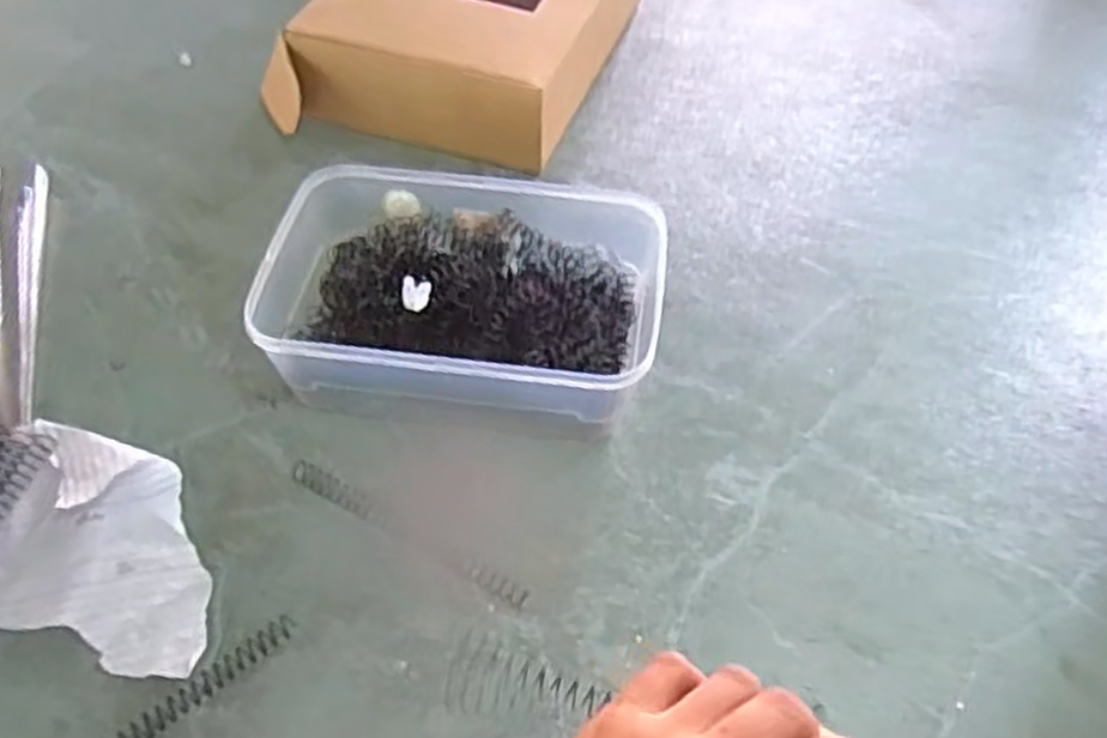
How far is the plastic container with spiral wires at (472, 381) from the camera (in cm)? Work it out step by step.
Edge pixels: (254, 273), (661, 321)
Real span ≈ 25.2 cm
Span in the image = √((661 − 254)² + (321 − 273)²) = 410 px
Focal length ≈ 940 px
Depth = focal length × real span ÷ span in the image = 940 × 25.2 ÷ 410 = 57.8 cm
